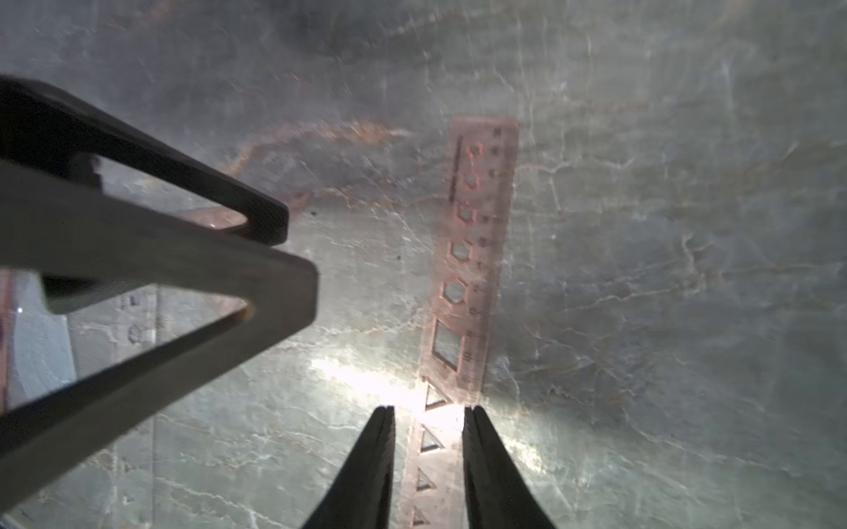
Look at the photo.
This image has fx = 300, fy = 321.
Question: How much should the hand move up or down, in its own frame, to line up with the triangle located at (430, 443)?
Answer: 2.0 in down.

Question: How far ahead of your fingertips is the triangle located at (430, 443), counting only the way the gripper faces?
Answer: 1.1 in forward.

